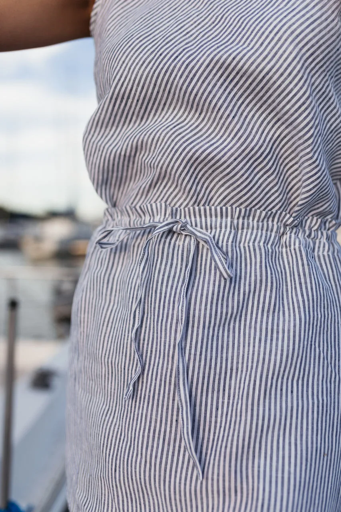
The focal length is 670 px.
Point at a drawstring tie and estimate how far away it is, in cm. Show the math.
Location: (182, 305)
Endpoints: (168, 221), (200, 479)
Size in the image = √((200 − 168)² + (479 − 221)²) = 260 px
Physical size ≈ 29.0 cm
Depth = focal length × physical size ÷ size in the image = 670 × 29.0 ÷ 260 = 74.7 cm
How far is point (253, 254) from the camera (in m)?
0.762
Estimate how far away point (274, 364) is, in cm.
72.2
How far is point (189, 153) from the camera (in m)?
0.775
